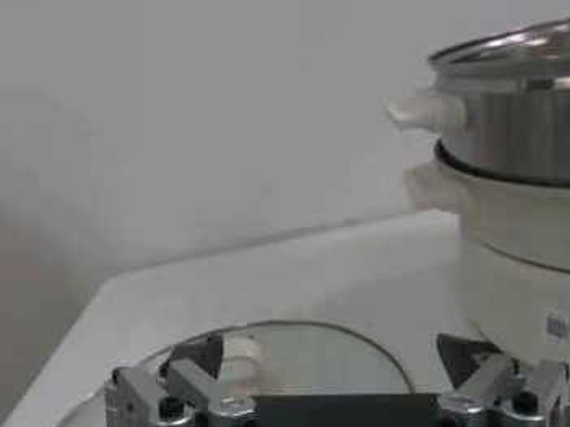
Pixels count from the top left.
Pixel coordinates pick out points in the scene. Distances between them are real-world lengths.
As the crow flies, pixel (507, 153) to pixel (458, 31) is 37.7 centimetres.
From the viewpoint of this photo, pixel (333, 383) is 40.8 centimetres away.
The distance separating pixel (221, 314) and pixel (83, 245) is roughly 27.4 centimetres.
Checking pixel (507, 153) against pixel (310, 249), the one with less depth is pixel (507, 153).
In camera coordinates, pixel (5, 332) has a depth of 76.6 centimetres.
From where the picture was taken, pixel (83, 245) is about 72.8 centimetres away.
